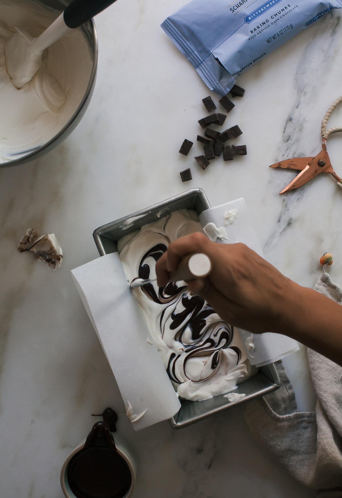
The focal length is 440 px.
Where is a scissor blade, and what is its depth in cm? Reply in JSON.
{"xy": [309, 171], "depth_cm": 53.3}
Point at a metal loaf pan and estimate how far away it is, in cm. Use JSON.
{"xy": [150, 216], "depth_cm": 47.7}
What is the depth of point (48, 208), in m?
0.538
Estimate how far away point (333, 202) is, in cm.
53.8
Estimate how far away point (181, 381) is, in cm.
48.2
